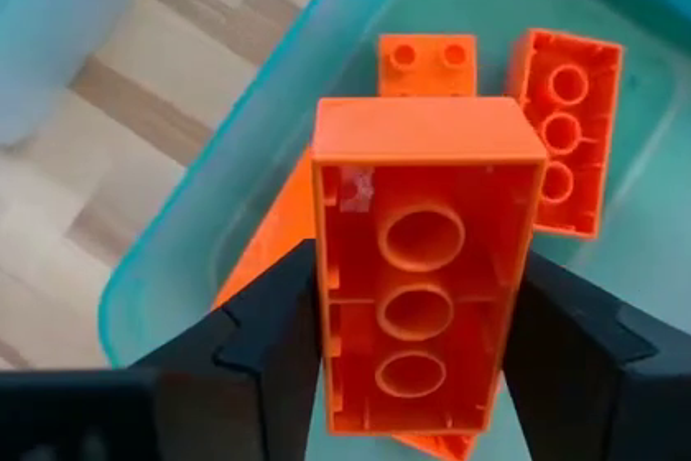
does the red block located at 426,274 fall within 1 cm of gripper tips Nope
